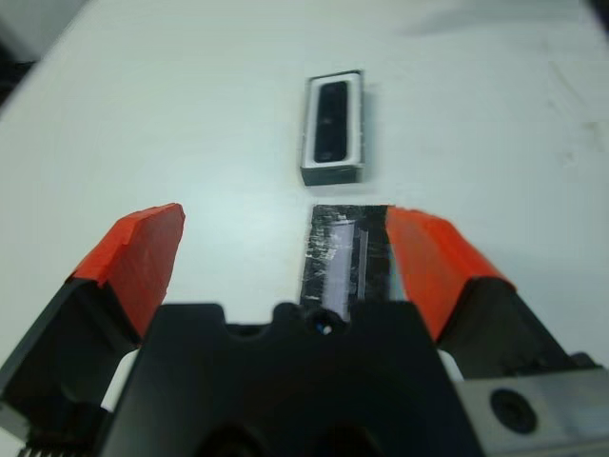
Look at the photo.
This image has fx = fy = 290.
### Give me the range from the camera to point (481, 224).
183 millimetres

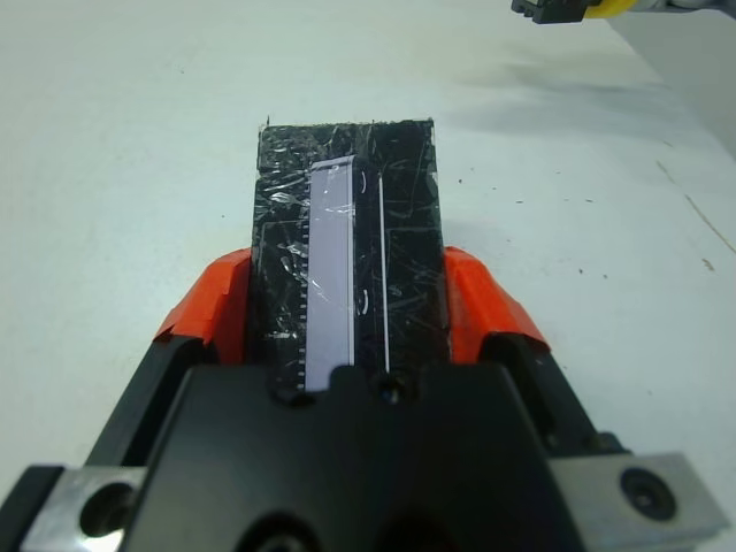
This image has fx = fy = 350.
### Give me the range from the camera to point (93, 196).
183 millimetres

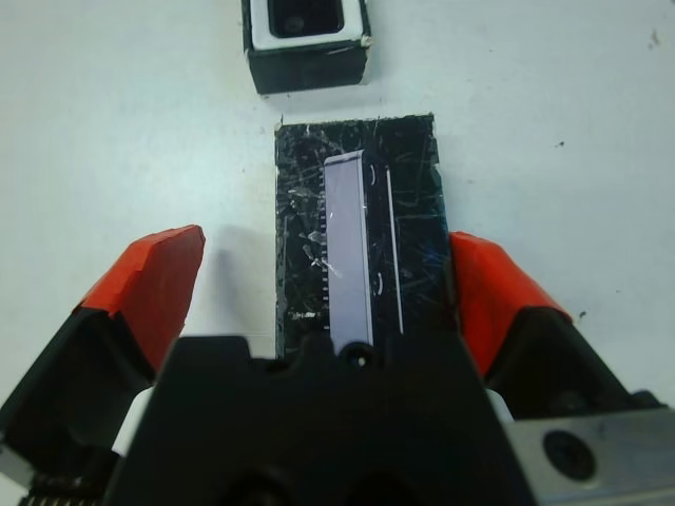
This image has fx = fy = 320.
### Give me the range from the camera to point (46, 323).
130 millimetres

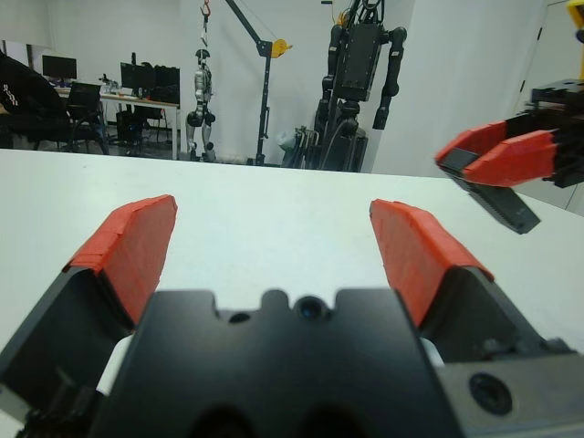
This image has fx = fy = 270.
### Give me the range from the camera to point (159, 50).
3889 millimetres

